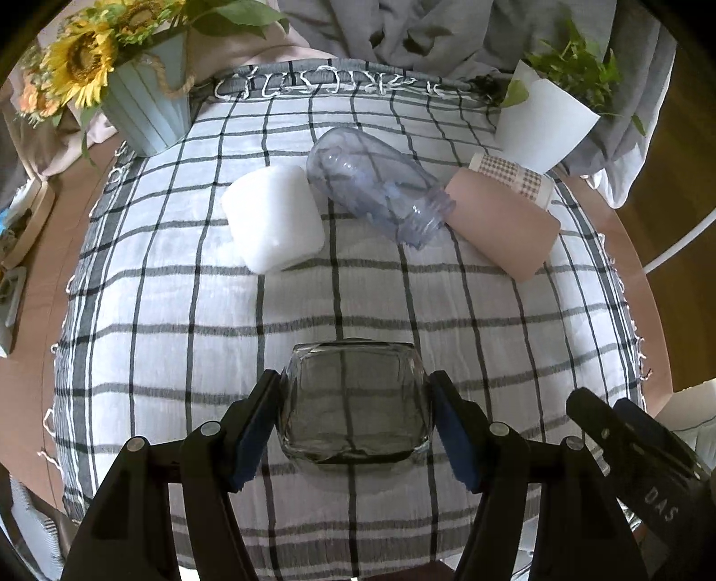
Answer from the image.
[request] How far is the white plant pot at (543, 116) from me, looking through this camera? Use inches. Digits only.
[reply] 9.8
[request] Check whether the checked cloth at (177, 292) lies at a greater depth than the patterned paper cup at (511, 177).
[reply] no
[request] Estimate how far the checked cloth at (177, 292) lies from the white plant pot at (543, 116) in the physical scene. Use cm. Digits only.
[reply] 45.9
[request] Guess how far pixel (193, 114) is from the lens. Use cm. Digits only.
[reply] 30.7
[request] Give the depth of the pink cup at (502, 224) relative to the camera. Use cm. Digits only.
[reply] 20.4
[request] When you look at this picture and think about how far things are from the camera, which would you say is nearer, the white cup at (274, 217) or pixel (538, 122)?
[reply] white cup at (274, 217)
